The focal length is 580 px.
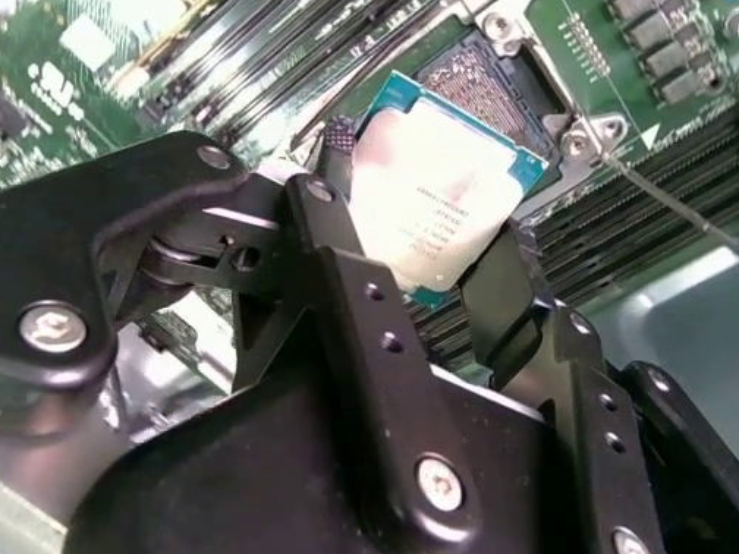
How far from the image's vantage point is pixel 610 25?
0.550 feet

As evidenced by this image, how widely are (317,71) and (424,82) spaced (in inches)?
1.30

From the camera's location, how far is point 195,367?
0.249 metres

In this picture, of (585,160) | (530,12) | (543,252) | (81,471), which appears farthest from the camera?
(543,252)

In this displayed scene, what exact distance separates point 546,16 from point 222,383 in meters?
0.190

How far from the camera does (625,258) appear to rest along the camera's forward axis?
208 millimetres

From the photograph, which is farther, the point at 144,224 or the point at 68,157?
the point at 68,157

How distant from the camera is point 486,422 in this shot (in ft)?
0.281

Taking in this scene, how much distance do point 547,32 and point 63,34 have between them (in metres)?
0.148

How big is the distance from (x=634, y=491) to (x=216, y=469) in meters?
0.055

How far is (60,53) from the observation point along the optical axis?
0.588 feet

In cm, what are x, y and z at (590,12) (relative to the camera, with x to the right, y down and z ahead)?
(6.5, -7.8, 16.6)

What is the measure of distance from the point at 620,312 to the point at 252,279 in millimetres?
160

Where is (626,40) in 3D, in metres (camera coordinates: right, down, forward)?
(0.077, -0.071, 0.169)

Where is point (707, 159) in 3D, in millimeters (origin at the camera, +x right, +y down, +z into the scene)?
(111, -39, 187)

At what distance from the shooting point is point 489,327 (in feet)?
0.451

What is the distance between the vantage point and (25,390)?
57 mm

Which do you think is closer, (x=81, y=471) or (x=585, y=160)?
(x=81, y=471)

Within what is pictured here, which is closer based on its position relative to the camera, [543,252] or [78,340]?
[78,340]

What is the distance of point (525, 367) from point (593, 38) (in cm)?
11.0

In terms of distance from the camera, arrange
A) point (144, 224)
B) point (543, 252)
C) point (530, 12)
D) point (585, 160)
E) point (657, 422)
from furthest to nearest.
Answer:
point (543, 252) > point (585, 160) > point (530, 12) > point (657, 422) > point (144, 224)

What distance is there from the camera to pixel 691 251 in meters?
0.206

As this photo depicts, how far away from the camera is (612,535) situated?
6.9 centimetres
